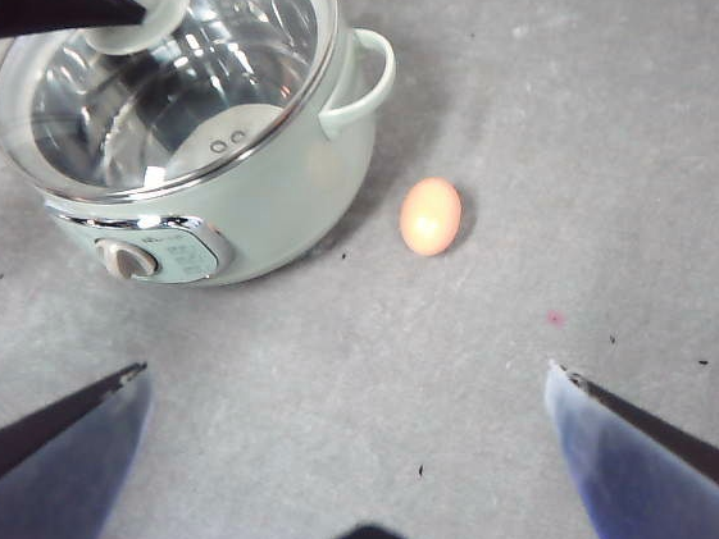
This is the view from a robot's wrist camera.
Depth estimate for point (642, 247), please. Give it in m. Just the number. 0.391
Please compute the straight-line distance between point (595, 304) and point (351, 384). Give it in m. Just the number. 0.170
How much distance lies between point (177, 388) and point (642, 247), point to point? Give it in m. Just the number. 0.338
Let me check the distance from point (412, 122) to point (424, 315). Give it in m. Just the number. 0.171
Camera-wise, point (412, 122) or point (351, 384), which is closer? point (351, 384)
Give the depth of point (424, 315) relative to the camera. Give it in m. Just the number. 0.403
